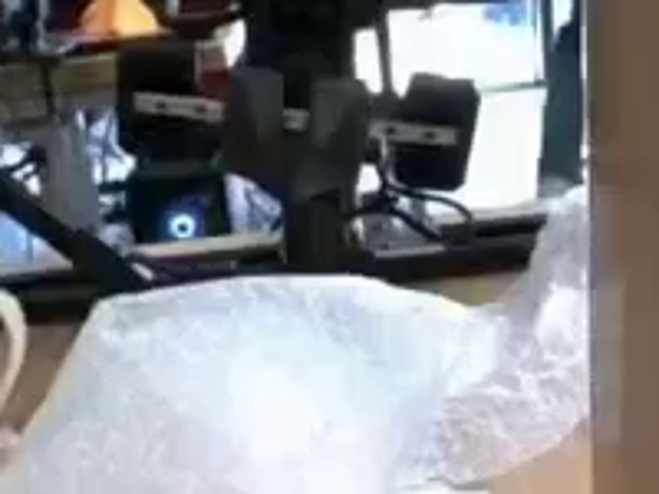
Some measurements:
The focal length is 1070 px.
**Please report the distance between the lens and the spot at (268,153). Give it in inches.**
The spot at (268,153) sits about 21.6 inches away.

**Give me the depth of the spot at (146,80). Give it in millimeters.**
576 millimeters or so.

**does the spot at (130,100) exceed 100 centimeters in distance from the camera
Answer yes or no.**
no

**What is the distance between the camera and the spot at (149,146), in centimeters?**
The depth is 58.9 centimeters.

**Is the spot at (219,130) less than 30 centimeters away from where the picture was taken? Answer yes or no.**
no

